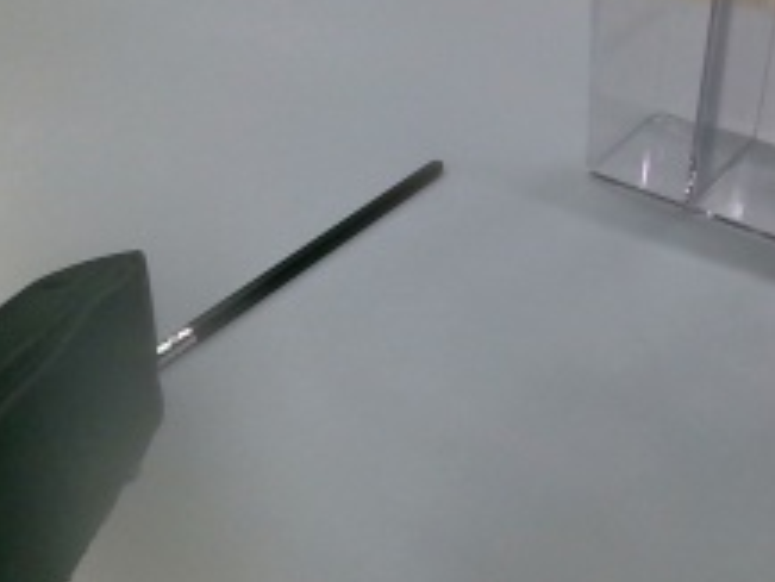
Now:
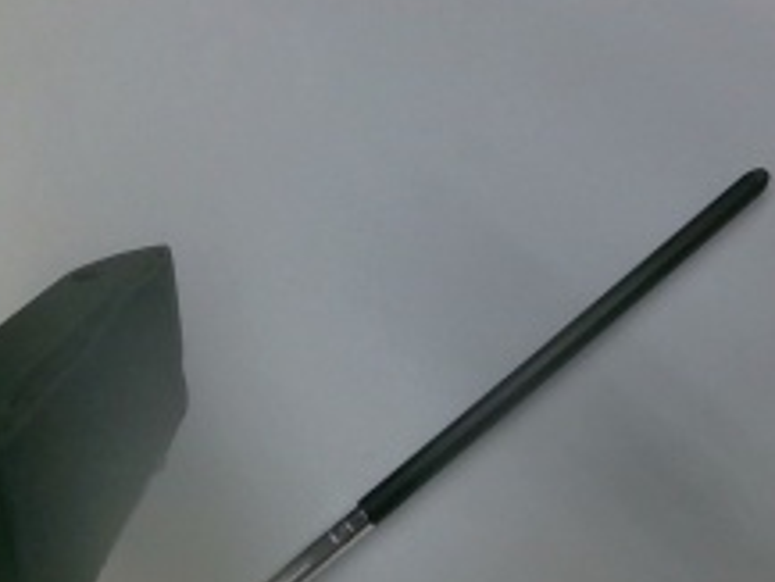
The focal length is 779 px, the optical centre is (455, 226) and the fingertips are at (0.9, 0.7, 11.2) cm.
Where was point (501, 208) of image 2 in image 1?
[279, 198]
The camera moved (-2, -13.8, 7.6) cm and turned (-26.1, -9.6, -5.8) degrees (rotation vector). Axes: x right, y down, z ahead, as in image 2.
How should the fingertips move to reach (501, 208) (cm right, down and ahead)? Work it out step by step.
In image 1: (279, 198)
Lens distortion: small
With the camera's turn undone = (279, 198) rotated by (26.1, 9.6, 5.8) degrees = (424, -199)
Disparity in y = -199 - 208 = -407 px
Pixels from centre = -199 - 226 = -425 px
Depth = (focal length · move down - pixels from centre · move ahead) / disparity = (779 · (-13.8) - (-425) · 7.6) / (-407) = (-10750.2 - (-3230)) / (-407) = -7520.2 / (-407) = 18.5 cm
Right of the camera = (x - centre x) · depth / focal length = (501 - 455) · 18.5 / 779 = 1.1 cm
Down from the camera = (y - centre y) · depth / focal length = (208 - 226) · 18.5 / 779 = -0.4 cm
Offset = (right, down, depth) - fingertips = (1.1, -0.4, 18.5) - (0.9, 0.7, 11.2) = (0.2, -1.1, 7.3) cm
Would closing now pinch that exact spot? no
